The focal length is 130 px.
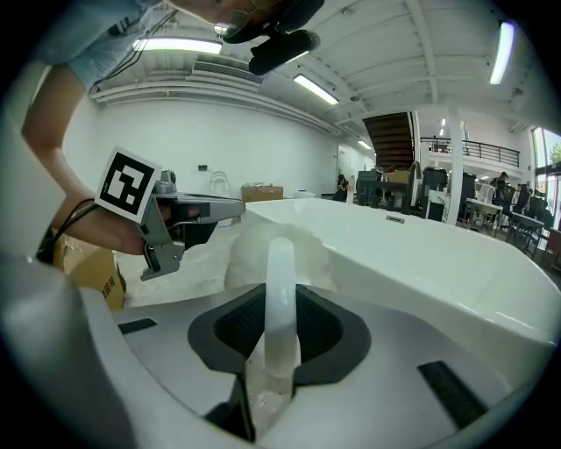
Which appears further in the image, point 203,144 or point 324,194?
point 324,194

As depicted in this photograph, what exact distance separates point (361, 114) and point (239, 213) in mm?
4175

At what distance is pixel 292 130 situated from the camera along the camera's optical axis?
3226 millimetres

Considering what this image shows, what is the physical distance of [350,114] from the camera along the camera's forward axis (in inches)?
114.98

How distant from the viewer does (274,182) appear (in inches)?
129.62

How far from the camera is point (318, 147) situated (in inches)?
152.31

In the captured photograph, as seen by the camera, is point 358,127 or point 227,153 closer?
point 227,153

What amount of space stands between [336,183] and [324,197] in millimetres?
893

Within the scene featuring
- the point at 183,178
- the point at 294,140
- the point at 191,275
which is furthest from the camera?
the point at 294,140

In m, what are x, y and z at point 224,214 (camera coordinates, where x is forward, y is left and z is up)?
(0.188, 0.084, 0.009)

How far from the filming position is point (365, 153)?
539.4cm

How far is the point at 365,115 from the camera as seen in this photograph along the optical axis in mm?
2554

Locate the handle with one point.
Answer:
(280, 289)

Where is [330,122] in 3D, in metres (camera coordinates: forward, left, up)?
(3.422, -1.486, 3.020)

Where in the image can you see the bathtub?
[421, 254]

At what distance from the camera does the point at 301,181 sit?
3747mm

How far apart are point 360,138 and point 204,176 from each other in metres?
5.187

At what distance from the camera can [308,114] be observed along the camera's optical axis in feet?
9.231

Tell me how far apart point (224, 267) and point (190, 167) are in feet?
7.236
